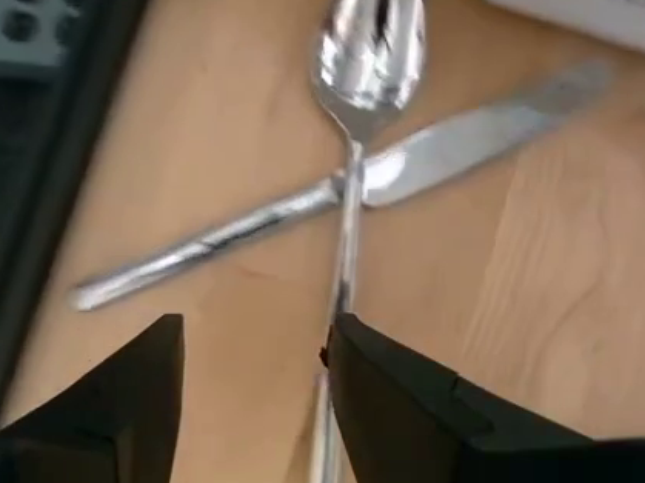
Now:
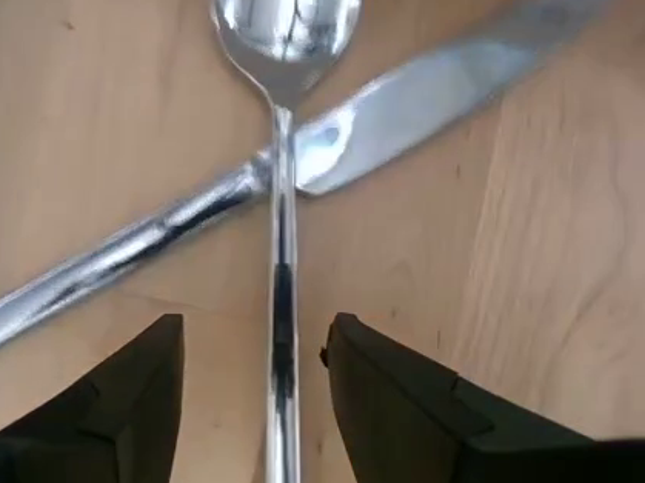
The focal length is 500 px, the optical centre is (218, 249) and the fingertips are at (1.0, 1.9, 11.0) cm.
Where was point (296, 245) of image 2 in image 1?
[357, 243]
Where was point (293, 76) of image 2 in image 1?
[367, 119]
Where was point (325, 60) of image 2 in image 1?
[391, 111]
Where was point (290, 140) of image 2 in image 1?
[359, 166]
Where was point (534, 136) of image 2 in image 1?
[542, 179]
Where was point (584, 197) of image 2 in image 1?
[576, 228]
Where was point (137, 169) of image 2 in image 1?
[243, 175]
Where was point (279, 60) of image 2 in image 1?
[357, 108]
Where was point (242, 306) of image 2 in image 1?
[312, 285]
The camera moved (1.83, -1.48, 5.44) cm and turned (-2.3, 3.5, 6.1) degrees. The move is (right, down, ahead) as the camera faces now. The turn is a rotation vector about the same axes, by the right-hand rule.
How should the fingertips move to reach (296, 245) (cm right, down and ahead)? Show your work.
In image 1: (357, 243)
Lens distortion: small
Without the rotation = (357, 243) rotated by (2.3, -3.5, -6.1) degrees = (322, 210)
Disparity in y = 210 - 245 = -35 px
Pixels from centre = 210 - 249 = -39 px
Depth = (focal length * move down - pixels from centre * move ahead) / disparity = (500 * (-1.48) - (-39) * 5.44) / (-35) = (-740 - (-212.16)) / (-35) = -527.84 / (-35) = 15.1 cm
Right of the camera = (x - centre x) * depth / focal length = (296 - 218) * 15.1 / 500 = 2.4 cm
Down from the camera = (y - centre y) * depth / focal length = (245 - 249) * 15.1 / 500 = -0.1 cm
From the fingertips = (right, down, depth) - fingertips = (2.4, -0.1, 15.1) - (1.0, 1.9, 11.0) = (1.4, -2.0, 4.1) cm
Between the fingers? no
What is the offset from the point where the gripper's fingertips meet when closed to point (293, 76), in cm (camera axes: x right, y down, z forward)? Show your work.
In image 1: (367, 119)
Lens distortion: small
Without the rotation = (367, 119) rotated by (2.3, -3.5, -6.1) degrees = (320, 86)
Disparity in x = 320 - 293 = 27 px
Pixels from centre = 320 - 218 = 102 px
Depth = (focal length * move right - pixels from centre * move ahead) / disparity = (500 * 1.83 - 102 * 5.44) / 27 = (915 - 554.88) / 27 = 360.12 / 27 = 13.3 cm
Right of the camera = (x - centre x) * depth / focal length = (293 - 218) * 13.3 / 500 = 2.0 cm
Down from the camera = (y - centre y) * depth / focal length = (76 - 249) * 13.3 / 500 = -4.6 cm
From the fingertips = (right, down, depth) - fingertips = (2.0, -4.6, 13.3) - (1.0, 1.9, 11.0) = (1.0, -6.5, 2.3) cm
Between the fingers? no
